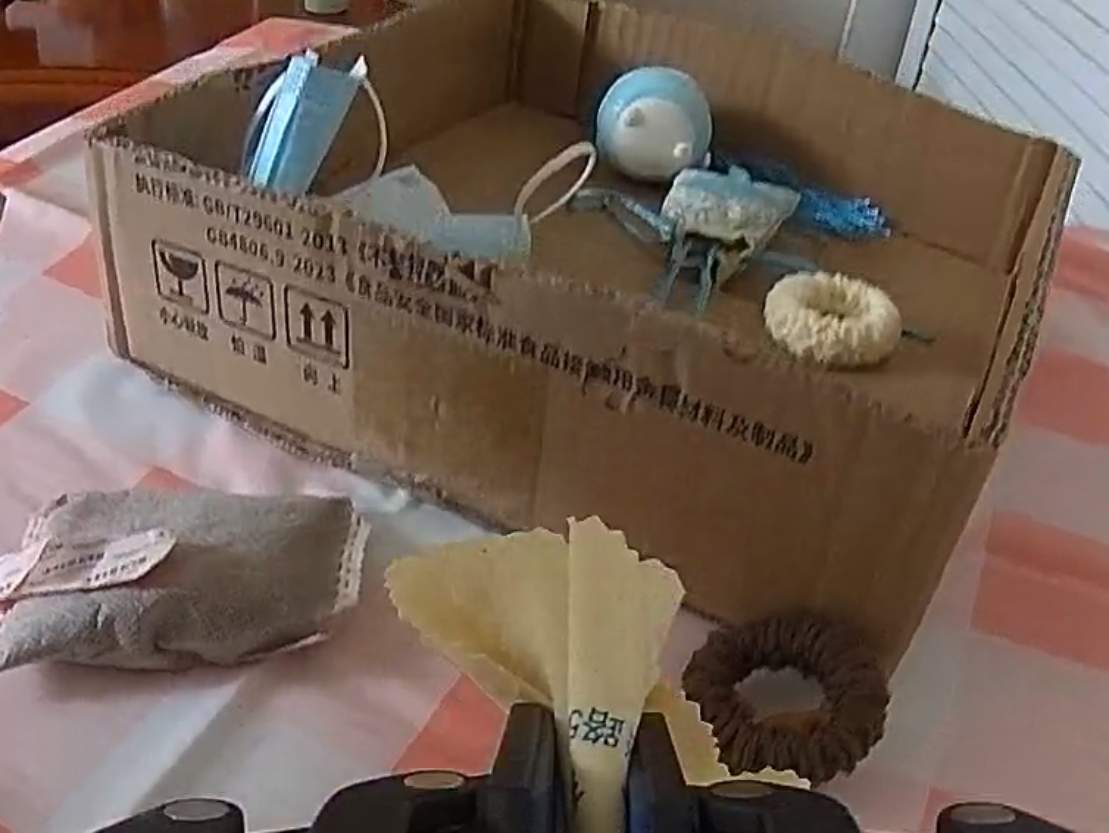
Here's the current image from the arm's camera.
In comparison with the cream scrunchie at (833, 320), is the yellow cloth at (547, 618) positioned left or right in the photo?
left
Going by the image alone, is the brown scrunchie at (825, 745) on the right or the left of the yellow cloth at (547, 618)?
right
Is the blue round plush too wide for the jaws at an opening of 8.8 centimeters? True or false?
false
Toward which side of the frame must the cream scrunchie at (833, 320) be moved to get to the grey cloth at (261, 573)? Say left or right.
left
